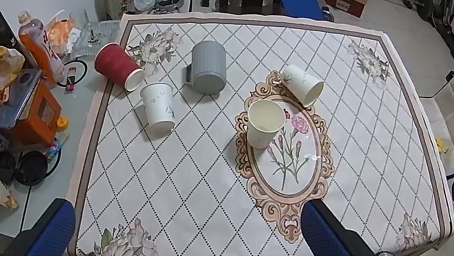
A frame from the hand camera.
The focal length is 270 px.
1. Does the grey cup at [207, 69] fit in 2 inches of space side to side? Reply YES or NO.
NO
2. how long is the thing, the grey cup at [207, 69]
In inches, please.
5.0 inches
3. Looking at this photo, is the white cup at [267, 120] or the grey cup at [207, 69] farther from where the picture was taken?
the grey cup
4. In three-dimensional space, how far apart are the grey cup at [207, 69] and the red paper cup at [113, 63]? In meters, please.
0.225 meters
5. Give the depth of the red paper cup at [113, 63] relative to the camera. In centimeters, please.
62.6 centimeters
